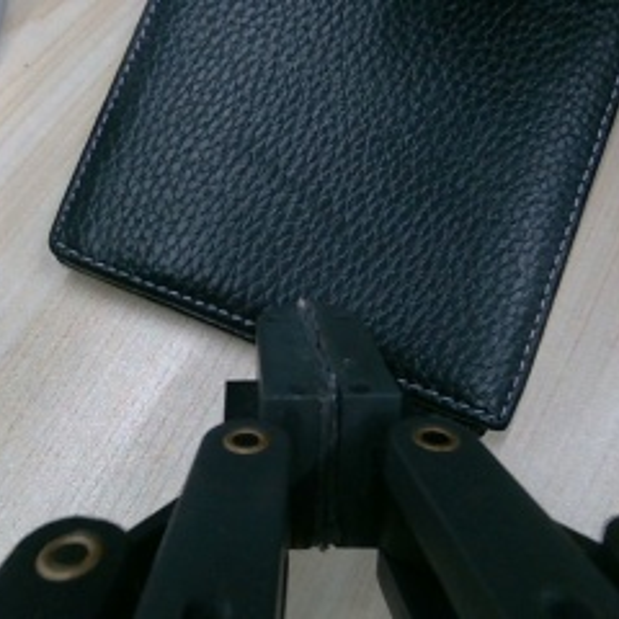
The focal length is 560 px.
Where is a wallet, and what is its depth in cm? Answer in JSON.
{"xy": [341, 153], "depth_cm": 11.7}
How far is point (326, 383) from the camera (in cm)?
7.6
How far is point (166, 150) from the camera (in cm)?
11.9
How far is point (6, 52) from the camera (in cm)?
14.8
